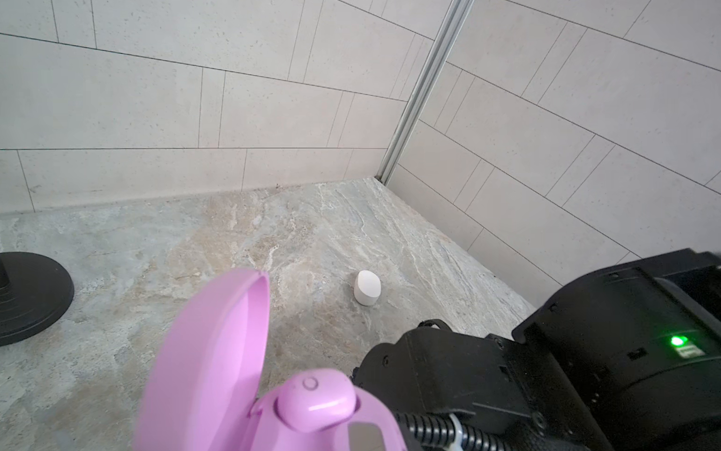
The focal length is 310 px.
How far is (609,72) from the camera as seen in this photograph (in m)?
0.660

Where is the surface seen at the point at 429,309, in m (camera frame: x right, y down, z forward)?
(0.118, 0.141, 0.557)

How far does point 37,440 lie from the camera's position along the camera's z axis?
21.0 centimetres

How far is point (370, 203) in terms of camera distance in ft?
2.615

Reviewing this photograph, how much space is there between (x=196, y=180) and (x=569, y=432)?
0.608 meters

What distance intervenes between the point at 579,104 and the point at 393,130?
1.317 ft

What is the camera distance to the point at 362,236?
0.660 metres

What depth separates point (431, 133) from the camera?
886 mm

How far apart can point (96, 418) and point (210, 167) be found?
42.8cm

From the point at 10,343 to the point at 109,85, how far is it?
31.8 centimetres

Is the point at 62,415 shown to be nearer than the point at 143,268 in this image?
Yes

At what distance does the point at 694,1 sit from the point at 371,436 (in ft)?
2.654

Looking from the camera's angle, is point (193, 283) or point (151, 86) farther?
point (151, 86)

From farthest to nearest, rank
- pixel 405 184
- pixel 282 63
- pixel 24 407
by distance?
pixel 405 184 > pixel 282 63 > pixel 24 407

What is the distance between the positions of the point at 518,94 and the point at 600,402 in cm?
72.7

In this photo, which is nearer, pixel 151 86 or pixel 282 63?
pixel 151 86

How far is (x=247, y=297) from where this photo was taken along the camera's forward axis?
0.264 feet

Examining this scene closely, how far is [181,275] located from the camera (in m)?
0.397

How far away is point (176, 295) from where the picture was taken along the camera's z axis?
0.370 meters

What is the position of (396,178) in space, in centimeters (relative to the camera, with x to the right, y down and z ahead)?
(9.9, -12.3, 97.5)

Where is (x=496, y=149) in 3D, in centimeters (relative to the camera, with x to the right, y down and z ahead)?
(30.7, -15.7, 79.3)

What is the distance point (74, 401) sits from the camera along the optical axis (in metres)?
0.241

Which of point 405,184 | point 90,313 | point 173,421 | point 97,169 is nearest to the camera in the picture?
point 173,421
